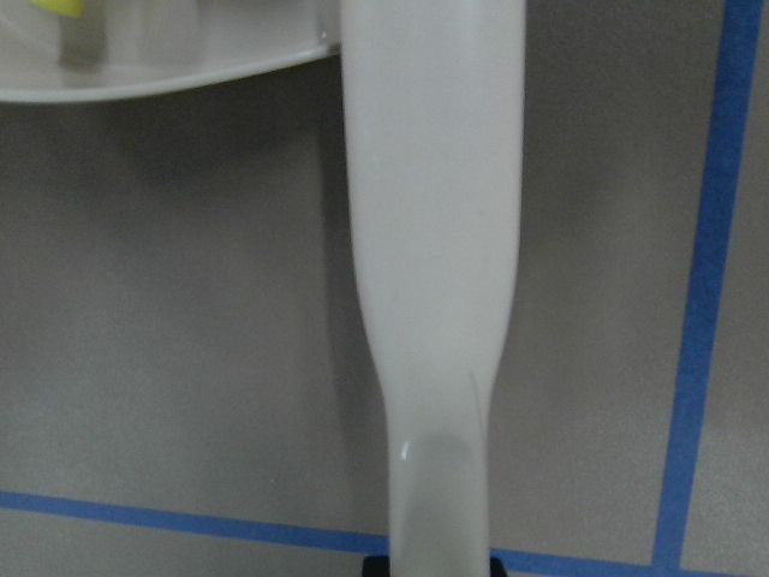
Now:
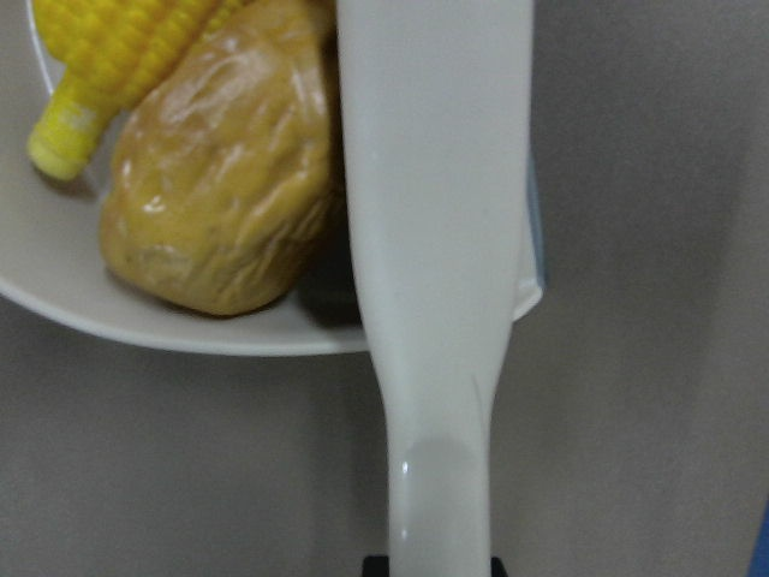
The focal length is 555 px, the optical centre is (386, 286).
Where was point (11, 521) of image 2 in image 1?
[19, 281]
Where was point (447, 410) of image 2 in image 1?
moved
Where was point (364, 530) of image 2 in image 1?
[330, 193]
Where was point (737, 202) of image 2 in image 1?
out of view
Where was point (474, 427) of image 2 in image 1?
moved
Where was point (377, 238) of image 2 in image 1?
moved
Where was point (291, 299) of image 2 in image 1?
out of view
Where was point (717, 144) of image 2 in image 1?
out of view
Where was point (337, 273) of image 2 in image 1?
out of view
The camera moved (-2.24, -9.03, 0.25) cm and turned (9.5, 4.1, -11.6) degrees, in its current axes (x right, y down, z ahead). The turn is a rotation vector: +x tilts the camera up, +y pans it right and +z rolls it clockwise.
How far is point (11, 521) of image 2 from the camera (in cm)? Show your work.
Same point in image 1: (19, 281)
Lens distortion: small
With the camera's turn undone = (19, 281) rotated by (-9.5, -4.1, 11.6) degrees = (-42, 293)
Shift in y = 293 - 521 = -228 px
Pixels from centre = 293 - 286 = 7 px
Depth = (focal length * move down - pixels from centre * move ahead) / shift = (555 * (-9.03) - 7 * 0.25) / (-228) = (-5011.65 - 1.75) / (-228) = -5013.4 / (-228) = 22.0 cm
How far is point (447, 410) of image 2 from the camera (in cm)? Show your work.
Same point in image 1: it moved, so can't triangulate
Depth ~ 11.5 cm
